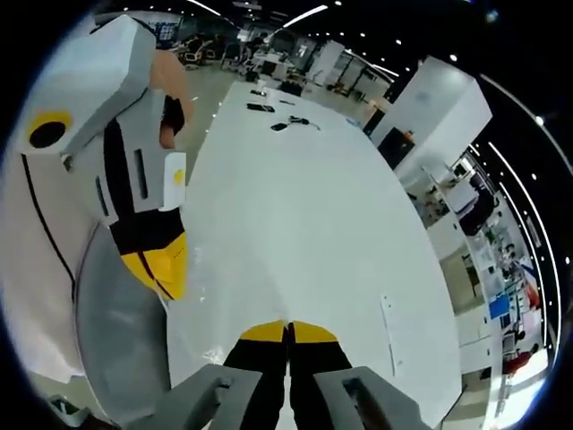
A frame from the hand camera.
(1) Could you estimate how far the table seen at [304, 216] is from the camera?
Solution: 0.570 metres
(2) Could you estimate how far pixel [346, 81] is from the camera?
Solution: 4.412 metres
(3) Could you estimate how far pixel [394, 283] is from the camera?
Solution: 0.568 metres
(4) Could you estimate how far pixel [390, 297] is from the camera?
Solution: 0.527 metres
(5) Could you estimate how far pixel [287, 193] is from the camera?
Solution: 0.598 metres
